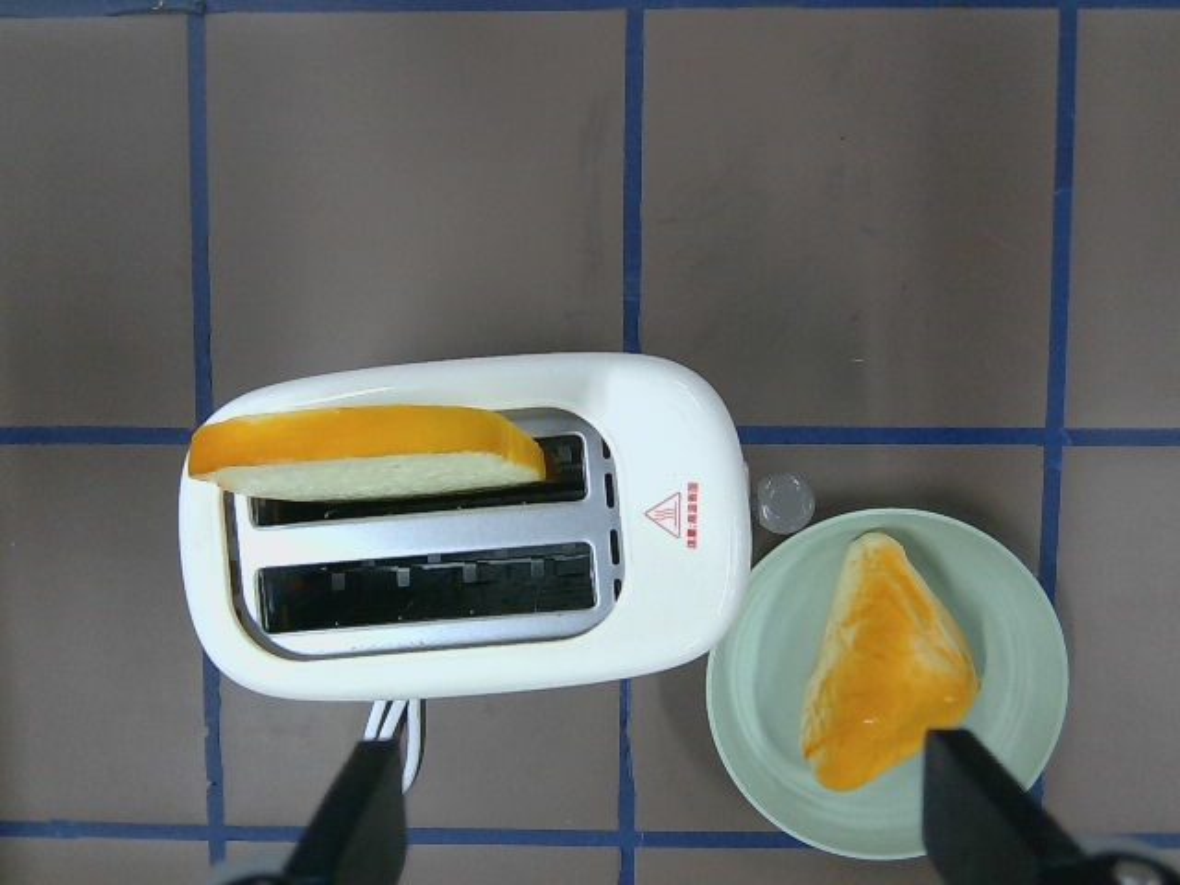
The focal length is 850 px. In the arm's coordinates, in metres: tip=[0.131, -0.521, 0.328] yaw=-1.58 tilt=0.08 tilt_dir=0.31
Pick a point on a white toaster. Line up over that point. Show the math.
White toaster: pixel (668, 624)
Where the gripper would land: (638, 587)
Error right in the image ~ 0.011 m
Error up in the image ~ -0.015 m
Image right, in the arm's axes = (cos(yaw), sin(yaw)) = (cos(-1.58), sin(-1.58)) = (-0.009, -1.000)
Image up, in the arm's axes = (-sin(yaw), cos(yaw)) = (1.000, -0.009)
Move = error right * image right + error up * image up = 0.011 * (-0.009, -1.000) + (-0.015) * (1.000, -0.009) = (-0.015, -0.011) m
Target = tip + move = (0.131, -0.521) + (-0.015, -0.011) = (0.116, -0.532) m
Distance to move = sqrt((-0.015)**2 + (-0.011)**2) = 0.019 m
Already lined up (within 0.02 m)? 0.019 < 0.02, so yes
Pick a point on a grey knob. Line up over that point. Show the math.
Grey knob: pixel (786, 498)
Where the gripper would land: (638, 587)
Error right in the image ~ 0.060 m
Error up in the image ~ 0.032 m
Image right, in the arm's axes = (cos(yaw), sin(yaw)) = (cos(-1.58), sin(-1.58)) = (-0.009, -1.000)
Image up, in the arm's axes = (-sin(yaw), cos(yaw)) = (1.000, -0.009)
Move = error right * image right + error up * image up = 0.060 * (-0.009, -1.000) + 0.032 * (1.000, -0.009) = (0.031, -0.060) m
Target = tip + move = (0.131, -0.521) + (0.031, -0.060) = (0.162, -0.581) m
Distance to move = sqrt(0.031**2 + (-0.060)**2) = 0.068 m
Already lined up (within 0.02 m)? 0.068 >= 0.02, so no
